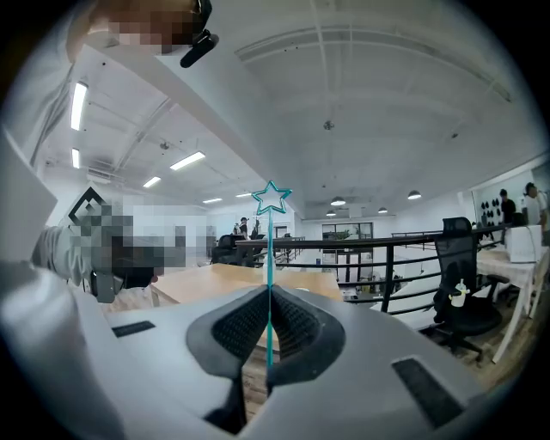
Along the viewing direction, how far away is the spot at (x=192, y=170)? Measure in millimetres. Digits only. 4097
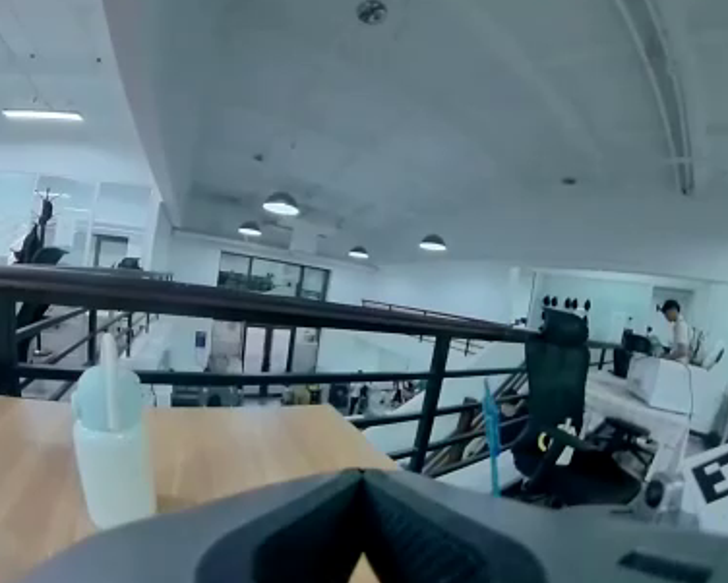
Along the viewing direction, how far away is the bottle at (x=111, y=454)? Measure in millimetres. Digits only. 209
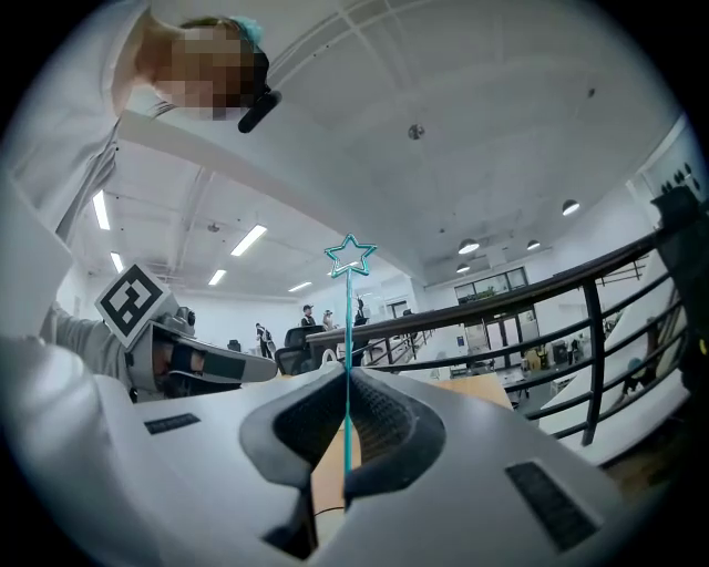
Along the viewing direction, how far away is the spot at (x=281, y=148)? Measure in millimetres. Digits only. 1165
